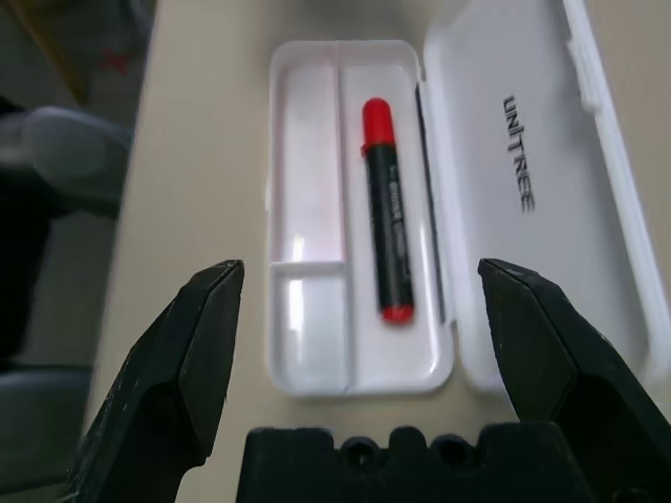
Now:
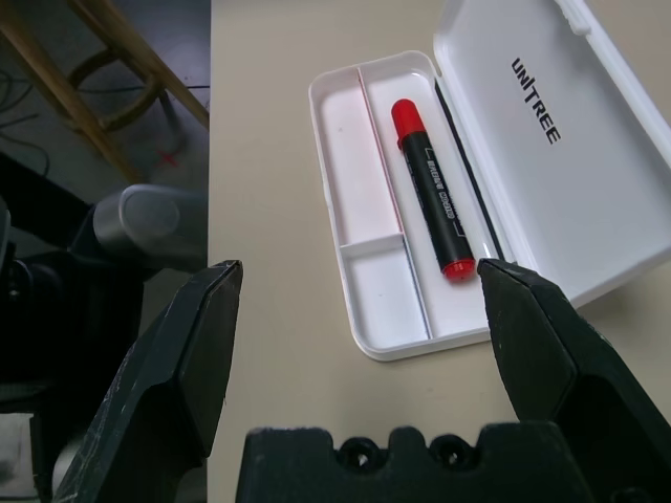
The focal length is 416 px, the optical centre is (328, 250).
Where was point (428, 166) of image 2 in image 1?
[389, 188]
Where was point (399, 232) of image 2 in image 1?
[341, 259]
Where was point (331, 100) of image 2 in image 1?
[297, 75]
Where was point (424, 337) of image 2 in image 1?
[342, 385]
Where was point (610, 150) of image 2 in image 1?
[585, 251]
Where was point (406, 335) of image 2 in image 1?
[324, 378]
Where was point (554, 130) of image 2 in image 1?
[529, 195]
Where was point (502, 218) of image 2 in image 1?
[453, 269]
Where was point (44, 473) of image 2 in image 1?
out of view
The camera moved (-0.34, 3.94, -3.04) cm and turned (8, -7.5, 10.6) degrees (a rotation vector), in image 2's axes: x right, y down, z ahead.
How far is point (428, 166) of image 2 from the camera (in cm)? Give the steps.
Match in image 1: (389, 188)
Lens distortion: small
Corrected for the turn = (389, 188) rotated by (-8, 7.5, -10.6) degrees = (437, 230)
Disparity in y = 230 − 166 = 64 px
Pixels from centre = 230 − 250 = -20 px
Depth = (focal length × move down − pixels from centre × move ahead) / disparity = (416 × 3.94 − (-20) × (-3.04)) / 64 = (1639.04 − 60.8) / 64 = 1578.24 / 64 = 24.7 cm
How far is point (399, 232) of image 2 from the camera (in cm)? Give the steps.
Match in image 1: (341, 259)
Lens distortion: small
Corrected for the turn = (341, 259) rotated by (-8, 7.5, -10.6) degrees = (403, 310)
Disparity in y = 310 − 232 = 78 px
Pixels from centre = 310 − 250 = 60 px
Depth = (focal length × move down − pixels from centre × move ahead) / disparity = (416 × 3.94 − 60 × (-3.04)) / 78 = (1639.04 − (-182.4)) / 78 = 1821.44 / 78 = 23.4 cm
